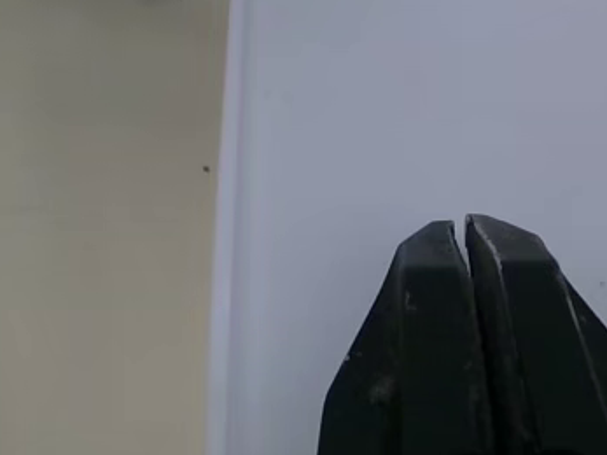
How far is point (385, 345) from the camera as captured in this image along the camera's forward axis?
0.070m

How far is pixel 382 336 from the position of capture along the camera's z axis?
2.80 inches

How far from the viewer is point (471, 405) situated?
6.2 centimetres

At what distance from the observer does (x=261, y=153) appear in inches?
4.45

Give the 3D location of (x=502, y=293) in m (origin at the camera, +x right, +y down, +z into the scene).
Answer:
(0.021, 0.007, 0.071)

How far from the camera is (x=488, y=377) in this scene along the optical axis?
6.7 cm

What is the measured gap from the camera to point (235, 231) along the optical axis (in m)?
0.110

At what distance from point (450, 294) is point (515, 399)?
0.014m

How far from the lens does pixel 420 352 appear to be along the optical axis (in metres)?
0.067

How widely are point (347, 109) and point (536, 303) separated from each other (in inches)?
2.23

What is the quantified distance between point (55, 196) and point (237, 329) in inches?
2.24

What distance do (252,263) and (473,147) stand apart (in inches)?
1.62

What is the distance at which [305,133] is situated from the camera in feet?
0.372

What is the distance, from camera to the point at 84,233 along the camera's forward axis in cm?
13.1

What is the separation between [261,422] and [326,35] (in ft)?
0.225

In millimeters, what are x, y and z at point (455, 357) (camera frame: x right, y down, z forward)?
(15, 12, 66)

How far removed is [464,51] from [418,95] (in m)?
0.014

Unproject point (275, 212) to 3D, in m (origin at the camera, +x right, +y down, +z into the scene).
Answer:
(-0.004, -0.002, 0.106)
